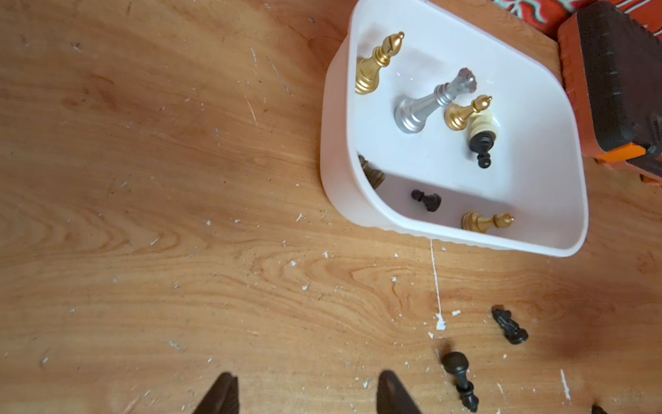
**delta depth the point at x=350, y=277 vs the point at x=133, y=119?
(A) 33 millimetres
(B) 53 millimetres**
B

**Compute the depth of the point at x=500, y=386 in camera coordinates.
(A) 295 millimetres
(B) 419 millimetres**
A

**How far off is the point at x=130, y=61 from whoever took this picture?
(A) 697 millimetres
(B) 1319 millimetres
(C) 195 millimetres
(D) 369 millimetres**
C

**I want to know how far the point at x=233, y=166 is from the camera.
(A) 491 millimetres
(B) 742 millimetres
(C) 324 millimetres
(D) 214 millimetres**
D

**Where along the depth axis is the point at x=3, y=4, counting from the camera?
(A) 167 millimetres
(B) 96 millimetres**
A

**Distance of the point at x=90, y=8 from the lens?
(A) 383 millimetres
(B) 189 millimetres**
B

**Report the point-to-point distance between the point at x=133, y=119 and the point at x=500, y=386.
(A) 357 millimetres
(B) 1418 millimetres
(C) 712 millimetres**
A

